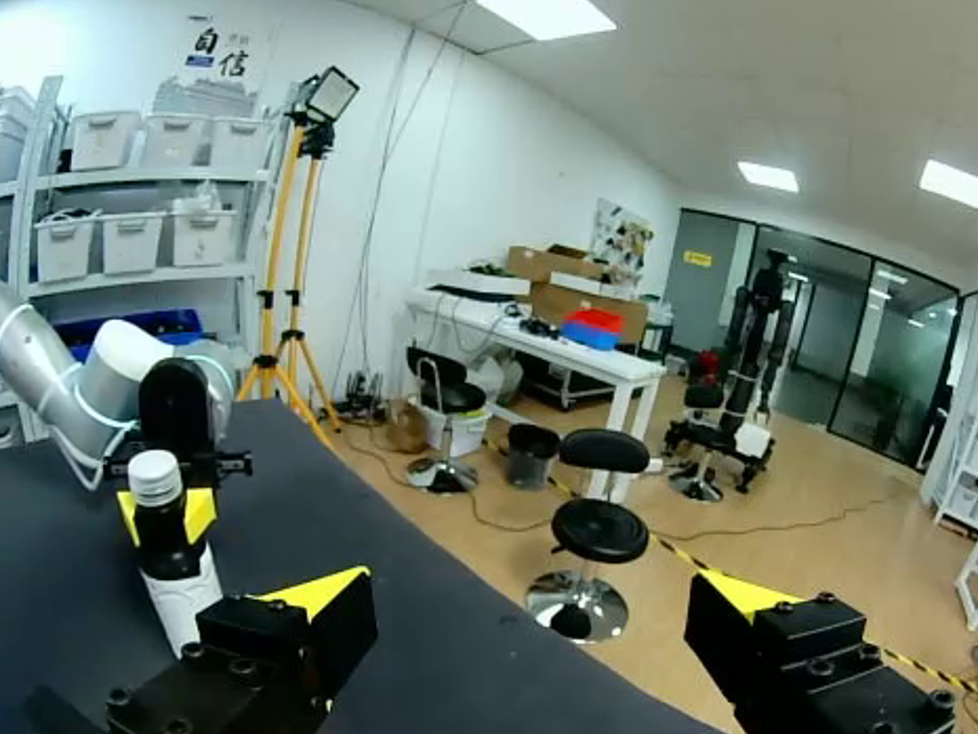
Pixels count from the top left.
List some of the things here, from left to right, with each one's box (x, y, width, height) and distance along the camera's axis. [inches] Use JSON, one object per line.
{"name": "white storage bin", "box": [172, 210, 64, 57], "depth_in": 48.4}
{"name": "white storage bin", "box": [210, 118, 59, 52], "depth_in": 46.4}
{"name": "yellow tripod", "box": [238, 122, 105, 328], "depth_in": 56.1}
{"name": "black office chair", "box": [406, 347, 80, 147], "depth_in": 70.1}
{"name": "white desk", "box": [406, 290, 259, 213], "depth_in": 83.0}
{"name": "white storage bin", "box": [410, 397, 78, 61], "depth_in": 89.7}
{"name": "black trash can", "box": [507, 423, 52, 67], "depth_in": 84.2}
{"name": "cardboard box", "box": [507, 246, 97, 38], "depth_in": 114.6}
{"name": "black office chair", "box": [526, 429, 124, 212], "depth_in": 57.1}

